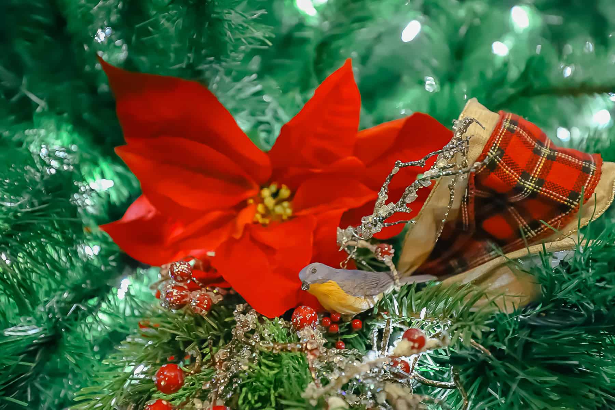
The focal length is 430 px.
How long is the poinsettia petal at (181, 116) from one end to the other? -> 5.9 inches
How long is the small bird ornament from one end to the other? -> 3.6 inches
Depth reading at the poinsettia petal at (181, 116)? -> 12.8 inches
